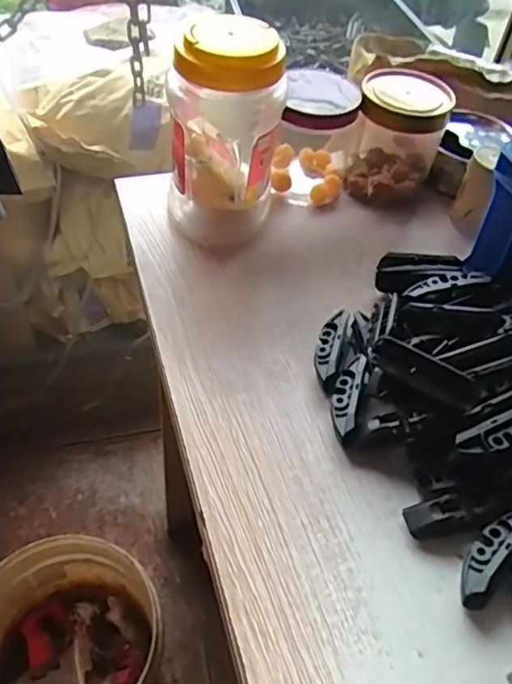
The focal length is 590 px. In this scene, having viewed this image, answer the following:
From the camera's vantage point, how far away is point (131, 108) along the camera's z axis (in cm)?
102.3

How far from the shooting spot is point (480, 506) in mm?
375

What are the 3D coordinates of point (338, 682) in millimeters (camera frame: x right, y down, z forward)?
(44, 180, 326)

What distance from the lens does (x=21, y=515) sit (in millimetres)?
1140

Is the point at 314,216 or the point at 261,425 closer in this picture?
the point at 261,425

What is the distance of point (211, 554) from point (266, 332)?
0.608 ft

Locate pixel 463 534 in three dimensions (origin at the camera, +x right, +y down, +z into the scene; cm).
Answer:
(12.8, 11.9, 37.6)

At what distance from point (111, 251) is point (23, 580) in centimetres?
62.3

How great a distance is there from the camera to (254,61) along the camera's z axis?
1.450 feet

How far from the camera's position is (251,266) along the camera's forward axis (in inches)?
21.18

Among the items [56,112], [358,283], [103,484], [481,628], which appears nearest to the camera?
[481,628]

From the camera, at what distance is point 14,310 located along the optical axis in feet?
3.979

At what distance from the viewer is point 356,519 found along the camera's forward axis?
1.258 feet

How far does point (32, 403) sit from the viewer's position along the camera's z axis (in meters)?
1.246

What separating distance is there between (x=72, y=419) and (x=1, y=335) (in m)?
0.239

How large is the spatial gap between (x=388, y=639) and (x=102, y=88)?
973mm

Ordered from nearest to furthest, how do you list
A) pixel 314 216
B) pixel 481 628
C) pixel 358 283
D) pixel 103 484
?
pixel 481 628, pixel 358 283, pixel 314 216, pixel 103 484

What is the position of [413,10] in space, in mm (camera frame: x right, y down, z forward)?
(467, -983, 1725)

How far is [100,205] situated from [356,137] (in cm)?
68.2

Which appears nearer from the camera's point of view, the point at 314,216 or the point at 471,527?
the point at 471,527

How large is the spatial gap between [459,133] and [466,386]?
0.342 metres

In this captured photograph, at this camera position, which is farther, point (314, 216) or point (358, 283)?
point (314, 216)

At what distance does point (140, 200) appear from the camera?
56.4cm
